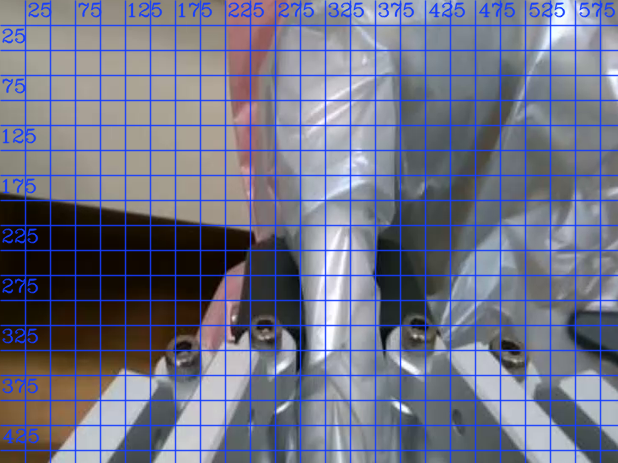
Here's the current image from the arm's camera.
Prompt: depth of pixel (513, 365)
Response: 4 inches.

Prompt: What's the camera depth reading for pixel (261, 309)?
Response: Looks like 4 inches.

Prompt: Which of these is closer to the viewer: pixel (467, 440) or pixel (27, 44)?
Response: It's pixel (467, 440).

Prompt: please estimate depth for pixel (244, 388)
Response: Approximately 3 inches.

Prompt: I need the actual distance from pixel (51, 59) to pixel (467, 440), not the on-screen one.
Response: Around 11 inches.

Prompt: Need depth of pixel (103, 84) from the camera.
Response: Somewhere near 10 inches.

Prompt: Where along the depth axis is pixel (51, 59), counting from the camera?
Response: The camera is 10 inches from pixel (51, 59).

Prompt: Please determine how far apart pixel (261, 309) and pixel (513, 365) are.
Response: 2 inches or so.

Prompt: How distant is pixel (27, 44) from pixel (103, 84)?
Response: Just about 2 inches.

